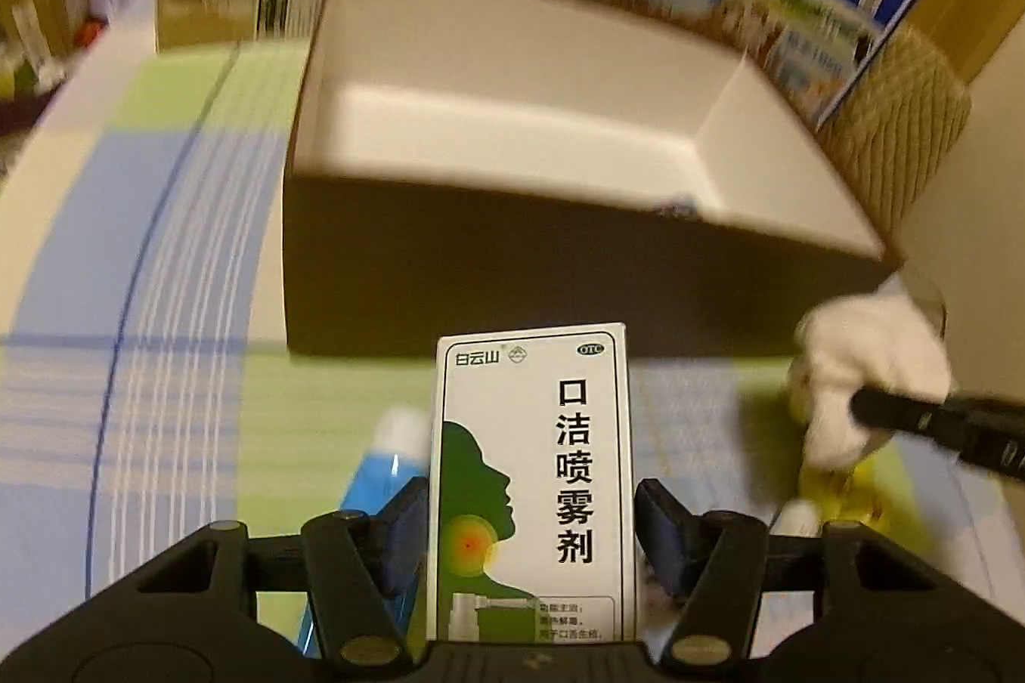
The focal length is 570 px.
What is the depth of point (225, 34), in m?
0.360
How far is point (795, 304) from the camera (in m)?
0.318
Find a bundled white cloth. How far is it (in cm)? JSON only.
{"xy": [877, 338], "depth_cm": 23.6}
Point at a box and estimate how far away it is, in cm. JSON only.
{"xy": [533, 536], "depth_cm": 12.2}
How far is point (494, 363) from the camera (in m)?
0.132
